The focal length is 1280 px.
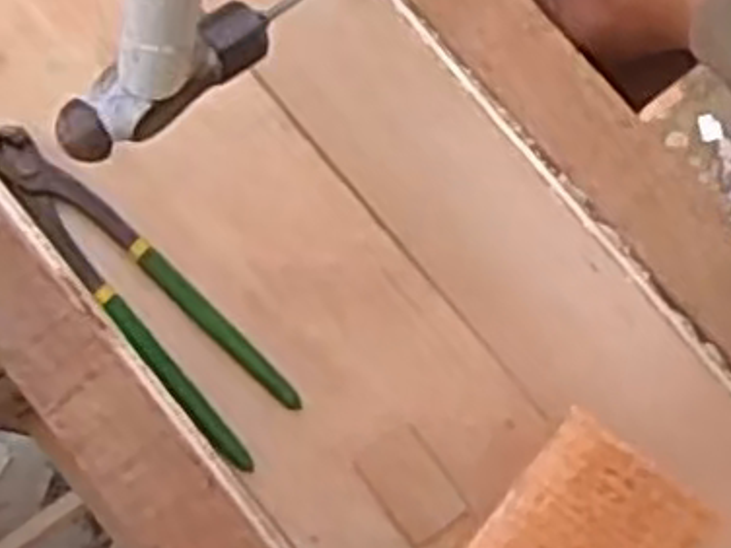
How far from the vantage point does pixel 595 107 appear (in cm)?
50.1

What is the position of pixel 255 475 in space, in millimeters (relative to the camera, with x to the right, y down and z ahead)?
(-59, 109, 690)

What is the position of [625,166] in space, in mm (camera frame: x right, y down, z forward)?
(98, -41, 496)

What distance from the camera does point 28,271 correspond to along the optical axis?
18.83 inches

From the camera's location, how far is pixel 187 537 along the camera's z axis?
457mm

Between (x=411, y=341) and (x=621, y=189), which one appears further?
(x=411, y=341)

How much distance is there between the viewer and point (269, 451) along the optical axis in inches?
27.22

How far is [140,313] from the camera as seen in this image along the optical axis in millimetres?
699

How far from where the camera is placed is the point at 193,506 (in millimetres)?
459

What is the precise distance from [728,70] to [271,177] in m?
0.333

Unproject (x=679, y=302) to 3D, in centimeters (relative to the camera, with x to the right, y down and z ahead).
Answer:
(11.5, 1.0, 48.7)

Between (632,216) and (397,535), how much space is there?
0.258 meters

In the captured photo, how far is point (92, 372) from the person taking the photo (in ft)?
1.537

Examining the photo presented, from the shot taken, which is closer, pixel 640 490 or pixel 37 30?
pixel 640 490

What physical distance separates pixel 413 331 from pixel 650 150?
0.240 meters

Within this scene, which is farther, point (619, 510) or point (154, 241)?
point (154, 241)

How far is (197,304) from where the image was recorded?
0.707 metres

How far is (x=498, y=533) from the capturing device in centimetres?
41.2

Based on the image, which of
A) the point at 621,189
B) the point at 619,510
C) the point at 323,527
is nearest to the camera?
the point at 619,510

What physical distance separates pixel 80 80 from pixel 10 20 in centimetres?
5.9

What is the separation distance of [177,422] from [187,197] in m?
0.266

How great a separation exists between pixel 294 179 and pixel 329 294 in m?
0.069

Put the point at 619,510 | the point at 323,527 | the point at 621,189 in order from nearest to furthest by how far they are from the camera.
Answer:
the point at 619,510 → the point at 621,189 → the point at 323,527
